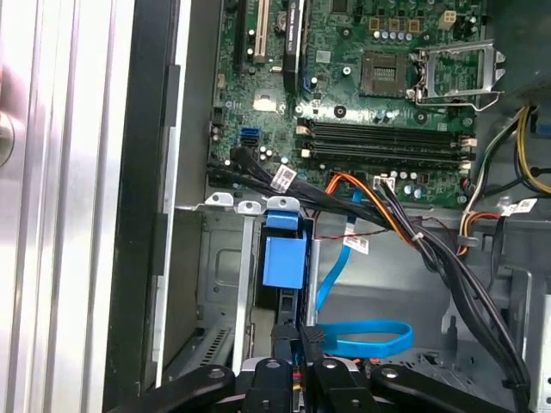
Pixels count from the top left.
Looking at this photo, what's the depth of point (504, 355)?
205 millimetres

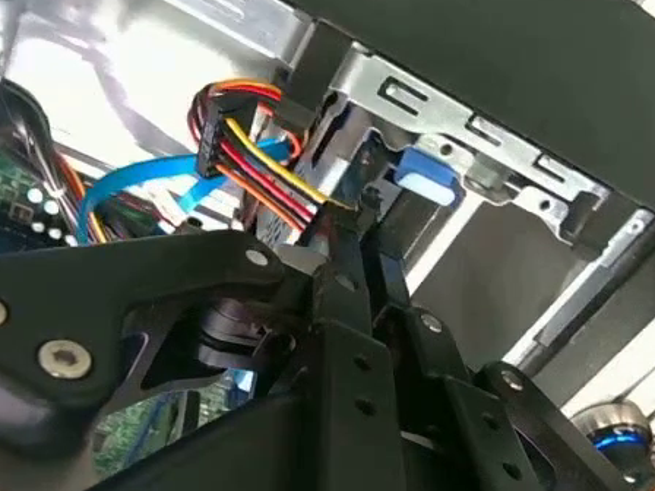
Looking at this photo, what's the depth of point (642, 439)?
433 millimetres

